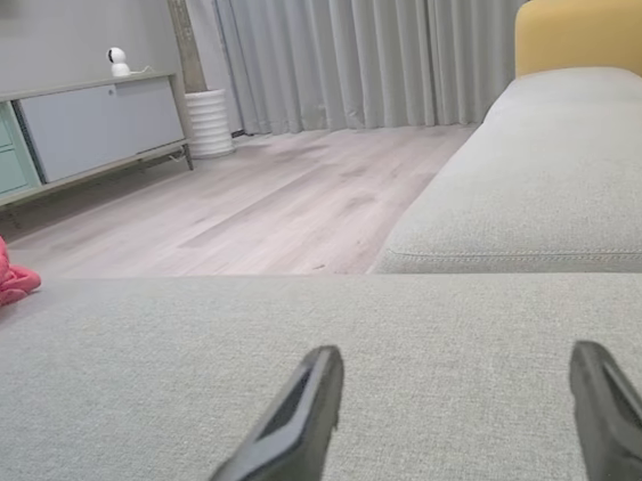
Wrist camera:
Operator: distance camera the white ribbed pot at (210, 121)
(Unit: inches) Digits only.
Robot: 140.4
Operator: How far from the camera would you say the spot at pixel (220, 319) is? (Unit: inches) Digits only.
Robot: 17.2
Operator: What distance is the spot at pixel (269, 259) from the camera at? (Unit: inches) Digits only.
Robot: 68.7
Operator: I want the one farther from the camera, the spot at pixel (610, 471) or the spot at pixel (222, 441).
Robot: spot at pixel (222, 441)
Operator: Distance, the spot at pixel (341, 38) to the white ribbed pot at (210, 121)? (Unit: inches) Digits only.
Robot: 41.6
